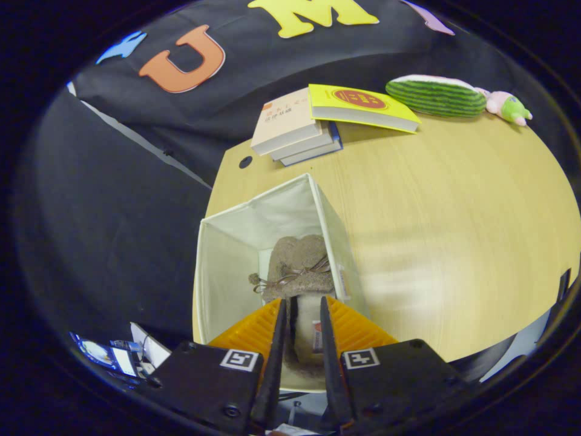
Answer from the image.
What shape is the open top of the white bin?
The open top of the white bin is roughly rectangular.
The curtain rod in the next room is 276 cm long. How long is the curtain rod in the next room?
276 cm
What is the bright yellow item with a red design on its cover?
A book
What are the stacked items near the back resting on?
They are resting on a light wooden table.
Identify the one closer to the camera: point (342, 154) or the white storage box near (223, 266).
the white storage box near (223, 266)
